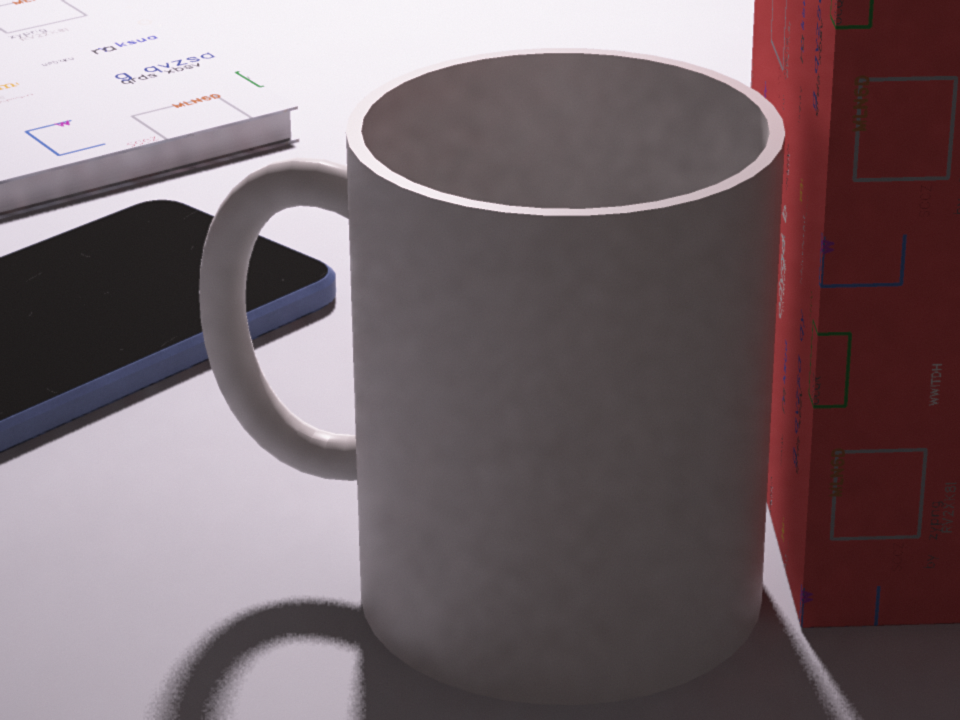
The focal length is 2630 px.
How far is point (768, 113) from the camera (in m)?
0.521
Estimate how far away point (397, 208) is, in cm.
49.3
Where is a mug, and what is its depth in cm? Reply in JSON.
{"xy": [541, 364], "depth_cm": 49.3}
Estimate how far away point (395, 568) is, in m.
0.533
